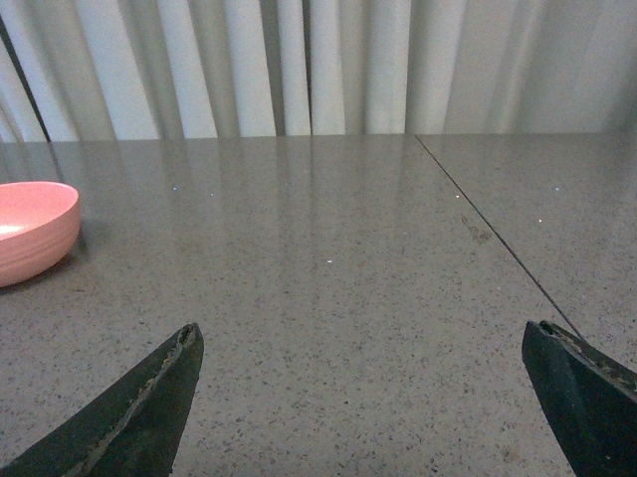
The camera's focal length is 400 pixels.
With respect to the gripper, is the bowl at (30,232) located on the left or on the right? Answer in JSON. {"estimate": "left"}
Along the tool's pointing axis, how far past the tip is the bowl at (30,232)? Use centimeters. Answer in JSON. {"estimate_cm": 17.8}
